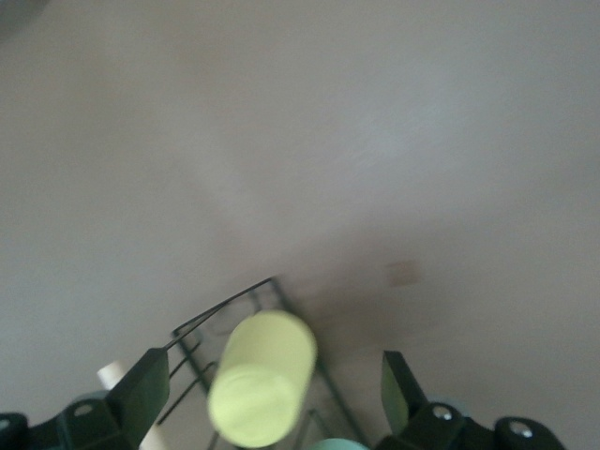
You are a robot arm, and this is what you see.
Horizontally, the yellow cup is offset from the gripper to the left.
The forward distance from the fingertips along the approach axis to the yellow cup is 0.064 meters.
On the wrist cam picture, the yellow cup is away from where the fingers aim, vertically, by 0.051 meters down.
